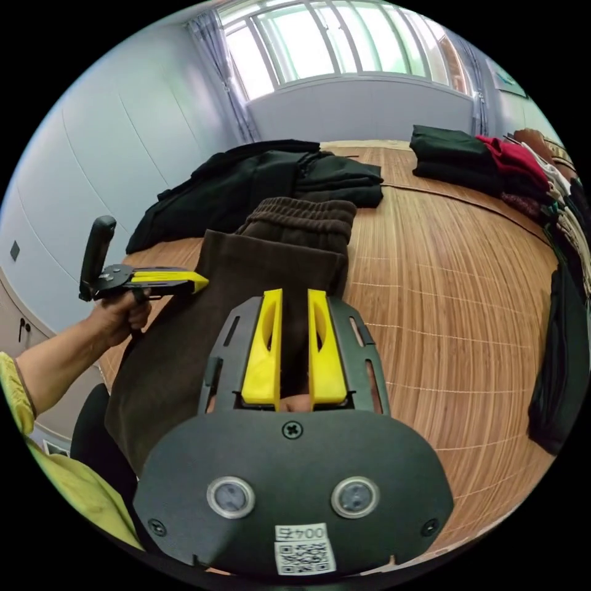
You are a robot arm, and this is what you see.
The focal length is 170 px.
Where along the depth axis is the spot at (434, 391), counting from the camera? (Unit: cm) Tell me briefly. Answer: Roughly 13.8 cm from the viewpoint.
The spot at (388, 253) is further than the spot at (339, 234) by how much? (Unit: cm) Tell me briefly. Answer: Looks like 4.9 cm.
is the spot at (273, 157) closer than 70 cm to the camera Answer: yes
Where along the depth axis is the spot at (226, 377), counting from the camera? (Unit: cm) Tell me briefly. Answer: Around 6.5 cm.
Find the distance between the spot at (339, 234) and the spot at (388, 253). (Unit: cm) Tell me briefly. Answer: ~11.1 cm
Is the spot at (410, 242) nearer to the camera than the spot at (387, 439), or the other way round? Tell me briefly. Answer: The spot at (387, 439).
